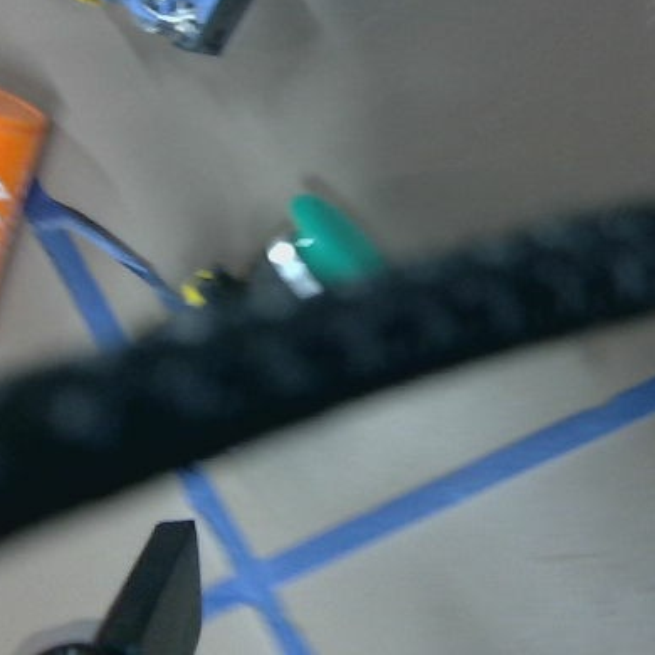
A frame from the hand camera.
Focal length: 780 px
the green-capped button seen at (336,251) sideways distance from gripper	Left: 0.8 in.
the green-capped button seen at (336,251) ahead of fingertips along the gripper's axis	2.1 in.
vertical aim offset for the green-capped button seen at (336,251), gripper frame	Up: 2.1 in.
